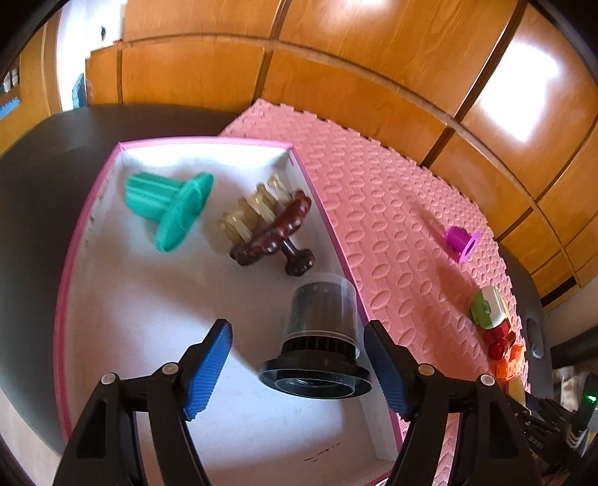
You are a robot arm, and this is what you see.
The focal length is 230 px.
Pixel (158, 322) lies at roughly 12 cm from the camera.
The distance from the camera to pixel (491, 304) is 19 cm.
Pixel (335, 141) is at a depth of 33 cm.
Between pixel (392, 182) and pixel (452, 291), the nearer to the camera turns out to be pixel (452, 291).
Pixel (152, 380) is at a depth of 6 cm.
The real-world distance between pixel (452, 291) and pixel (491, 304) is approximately 6 cm.
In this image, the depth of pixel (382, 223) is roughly 25 cm.
